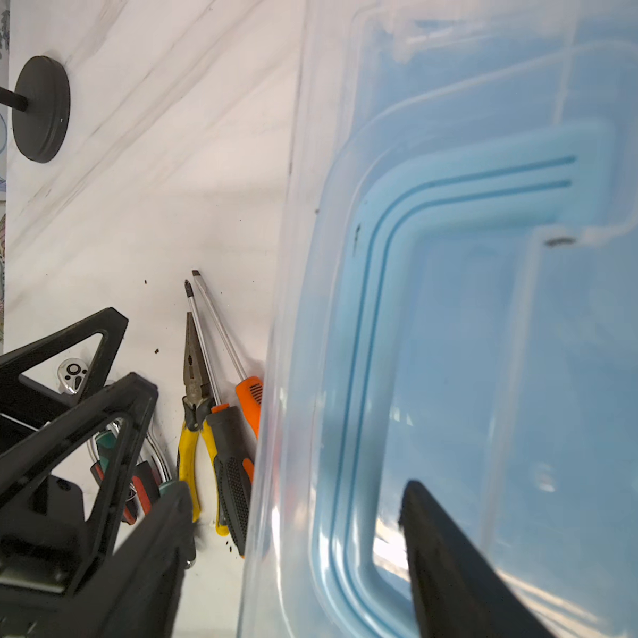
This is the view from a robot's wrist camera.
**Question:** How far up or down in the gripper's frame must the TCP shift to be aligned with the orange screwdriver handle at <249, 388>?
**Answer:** down by 78 millimetres

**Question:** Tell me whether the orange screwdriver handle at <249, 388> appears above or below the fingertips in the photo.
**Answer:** above

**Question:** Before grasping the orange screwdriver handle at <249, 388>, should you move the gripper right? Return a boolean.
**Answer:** false

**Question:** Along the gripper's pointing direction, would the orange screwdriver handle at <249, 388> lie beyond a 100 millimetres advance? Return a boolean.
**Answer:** true

